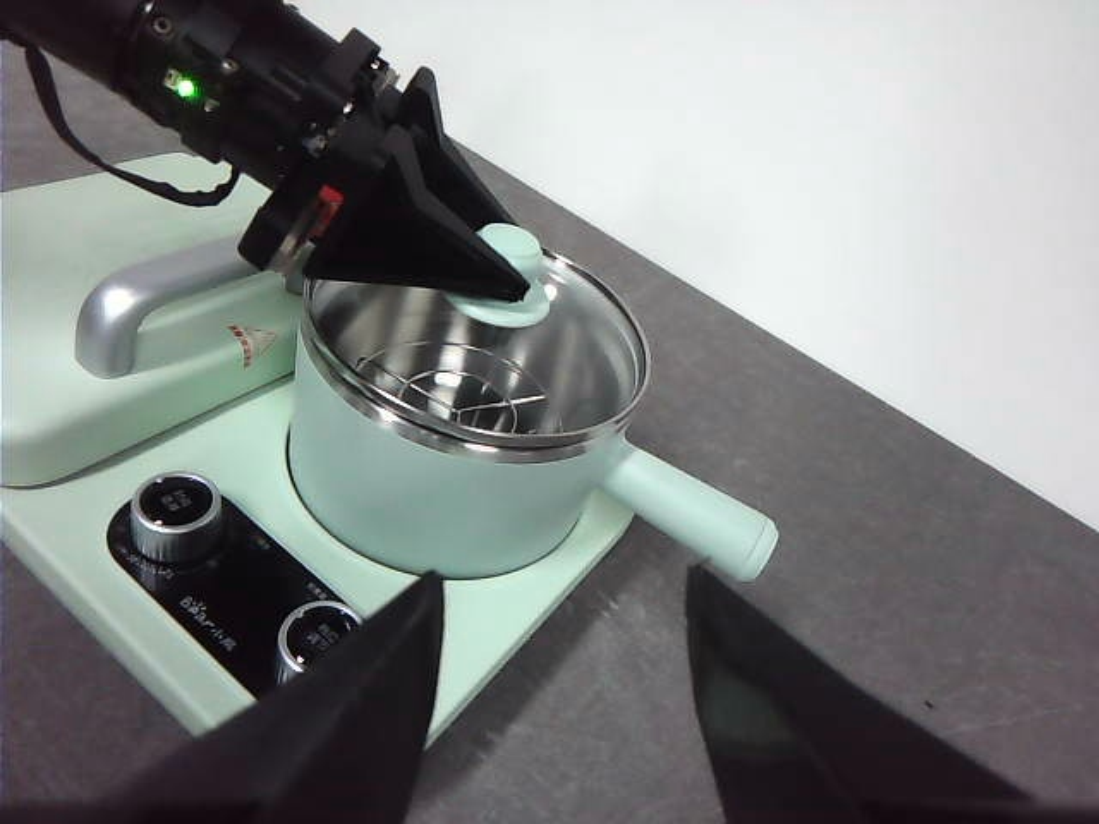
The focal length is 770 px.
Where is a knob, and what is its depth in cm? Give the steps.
Pixel: (177, 505)
Edges: (176, 472), (176, 562)
Apparent size = 562 - 472 = 90 px
Actual size ~ 3.6 cm
Depth = focal length * actual size / apparent size = 770 * 3.6 / 90 = 30.8 cm
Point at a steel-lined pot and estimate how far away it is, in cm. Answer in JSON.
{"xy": [455, 438], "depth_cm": 29.6}
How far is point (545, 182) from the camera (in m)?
0.796
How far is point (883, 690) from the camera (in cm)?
45.0
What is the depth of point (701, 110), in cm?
68.2
